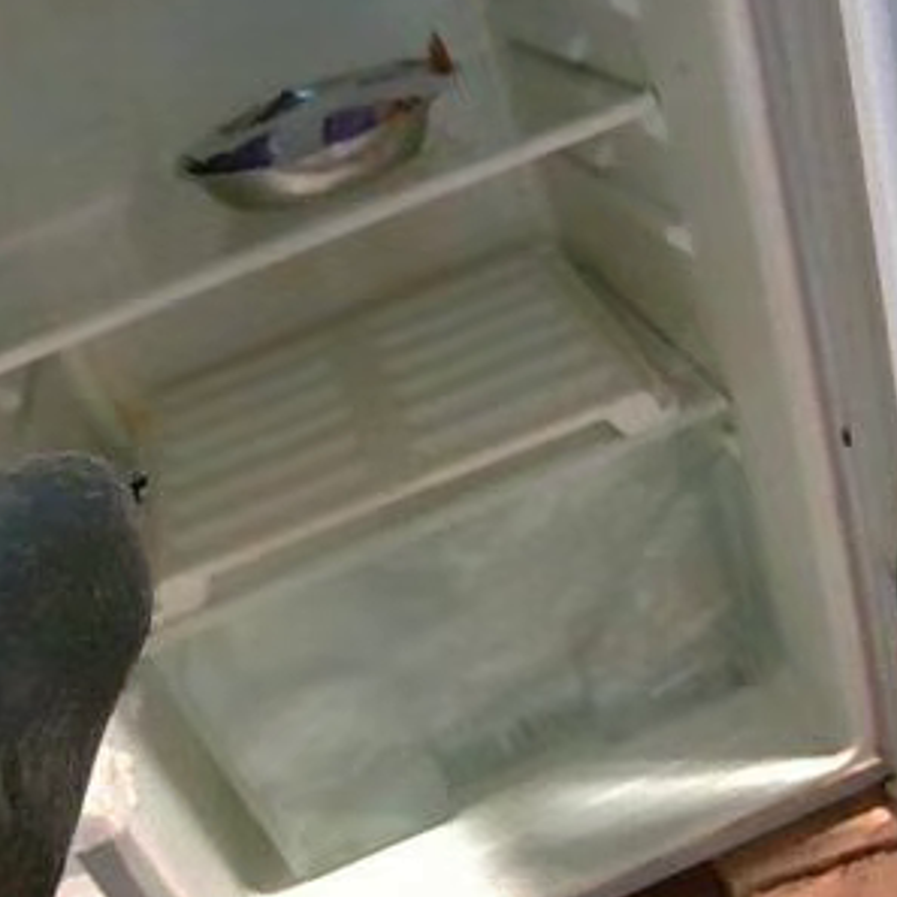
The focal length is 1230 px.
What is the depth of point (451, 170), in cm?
59.6
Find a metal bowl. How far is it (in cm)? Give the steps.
Pixel: (297, 137)
Edge pixels: (201, 183), (453, 82)
Apparent size = √((453 - 201)² + (183 - 82)²) = 271 px
True size ≈ 13.8 cm
Distance from the camera = focal length × true size / apparent size = 1230 × 13.8 / 271 = 62.6 cm
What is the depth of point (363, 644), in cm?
71.2
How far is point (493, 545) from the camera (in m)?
0.702
